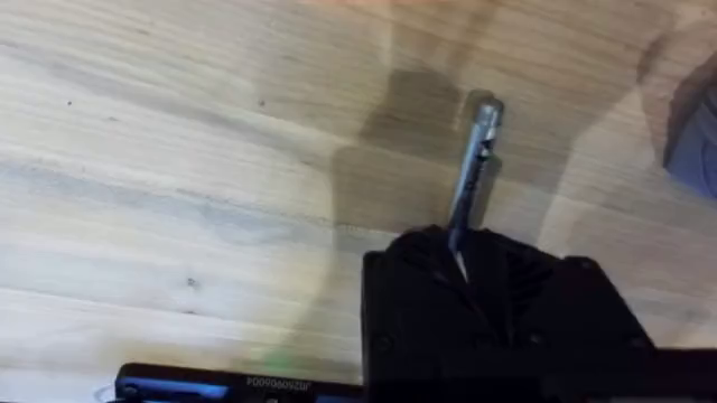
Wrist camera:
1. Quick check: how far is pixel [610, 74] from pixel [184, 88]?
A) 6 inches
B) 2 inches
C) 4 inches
A)
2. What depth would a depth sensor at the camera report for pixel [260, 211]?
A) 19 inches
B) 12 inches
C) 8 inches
C)
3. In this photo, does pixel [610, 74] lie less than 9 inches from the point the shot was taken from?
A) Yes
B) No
A)
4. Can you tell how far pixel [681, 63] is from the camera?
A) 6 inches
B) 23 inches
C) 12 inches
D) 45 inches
A)
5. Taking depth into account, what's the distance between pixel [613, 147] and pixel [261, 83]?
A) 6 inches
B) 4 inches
A)
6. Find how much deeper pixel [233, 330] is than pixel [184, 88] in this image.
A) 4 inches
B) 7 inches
A)
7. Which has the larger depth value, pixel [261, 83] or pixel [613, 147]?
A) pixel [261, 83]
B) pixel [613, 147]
B)
